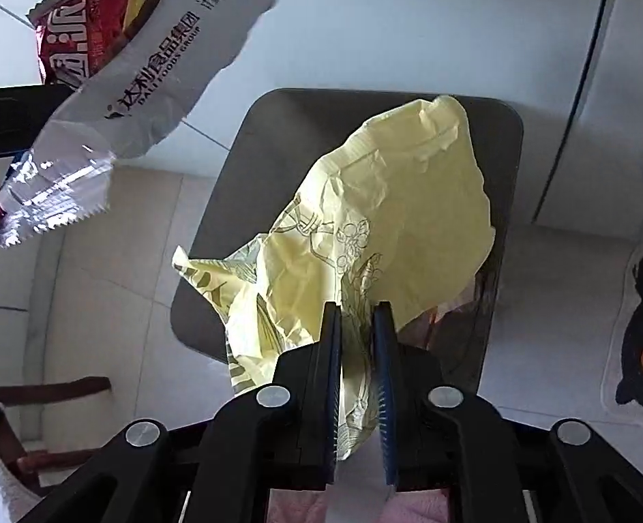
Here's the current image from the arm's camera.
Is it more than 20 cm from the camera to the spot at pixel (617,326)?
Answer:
Yes
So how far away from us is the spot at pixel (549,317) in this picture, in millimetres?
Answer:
573 mm
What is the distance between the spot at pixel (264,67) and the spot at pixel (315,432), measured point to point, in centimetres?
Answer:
25.2 cm
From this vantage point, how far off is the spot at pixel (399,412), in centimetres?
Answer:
7.5 cm
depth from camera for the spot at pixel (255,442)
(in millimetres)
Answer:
65 mm
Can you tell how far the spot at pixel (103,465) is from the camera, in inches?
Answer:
2.2 in
